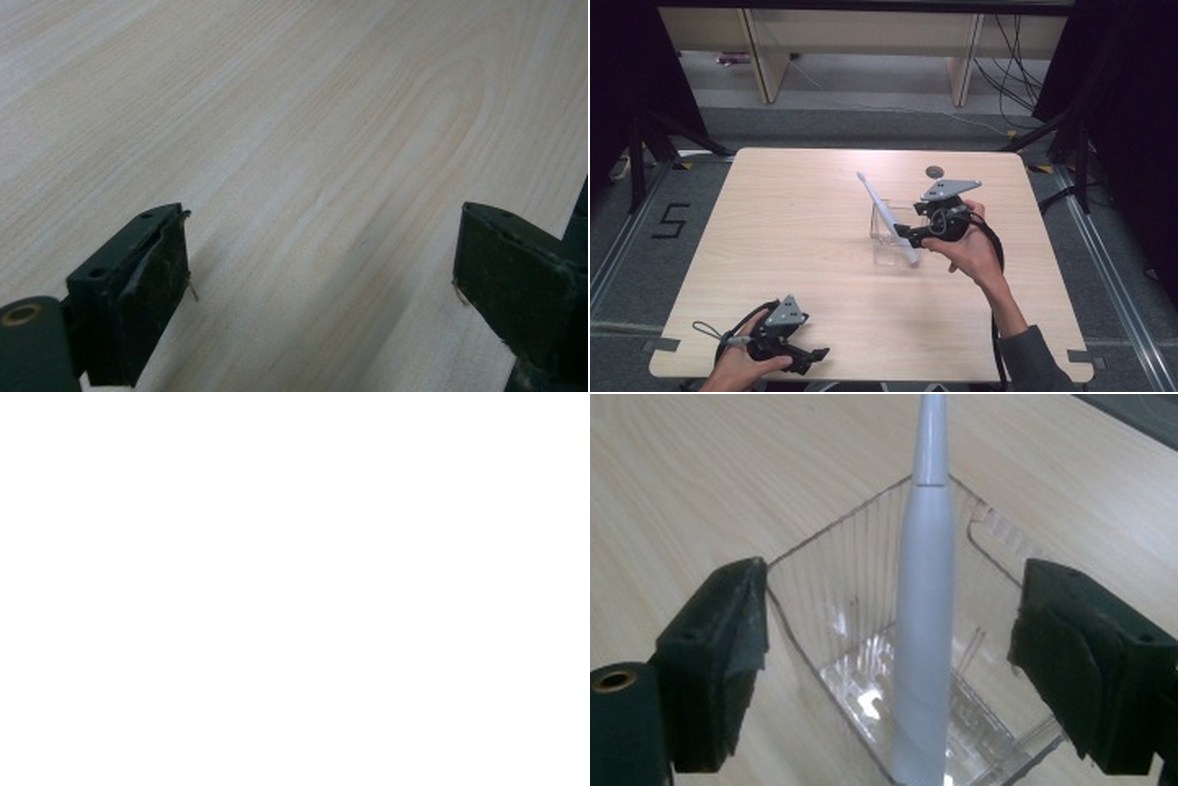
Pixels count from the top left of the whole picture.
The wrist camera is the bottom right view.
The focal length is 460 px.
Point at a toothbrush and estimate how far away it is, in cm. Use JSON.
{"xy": [930, 581], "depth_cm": 18.3}
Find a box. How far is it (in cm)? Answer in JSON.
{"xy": [827, 581], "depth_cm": 20.6}
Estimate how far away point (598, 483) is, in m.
0.35
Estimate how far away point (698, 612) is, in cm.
7.5
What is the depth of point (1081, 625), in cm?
7.7
